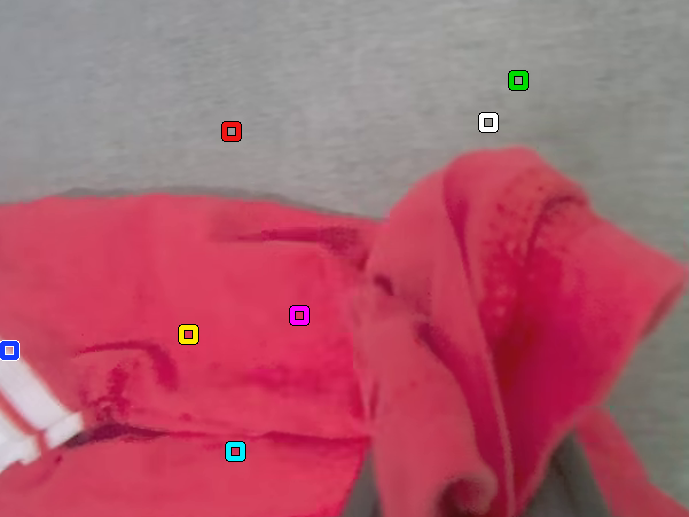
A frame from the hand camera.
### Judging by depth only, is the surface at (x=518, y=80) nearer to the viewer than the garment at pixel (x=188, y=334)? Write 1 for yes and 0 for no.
1

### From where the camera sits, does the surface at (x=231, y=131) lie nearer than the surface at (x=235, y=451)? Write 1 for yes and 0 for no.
0

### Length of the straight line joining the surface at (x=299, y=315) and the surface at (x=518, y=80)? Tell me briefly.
0.105m or so.

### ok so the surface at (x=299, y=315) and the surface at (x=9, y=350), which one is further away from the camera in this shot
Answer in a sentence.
The surface at (x=9, y=350) lies farther out.

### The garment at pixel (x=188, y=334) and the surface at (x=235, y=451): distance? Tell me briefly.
Approximately 0.043m.

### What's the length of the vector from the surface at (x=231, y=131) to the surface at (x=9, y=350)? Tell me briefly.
About 0.110m.

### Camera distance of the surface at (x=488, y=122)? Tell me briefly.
Maybe 0.182m.

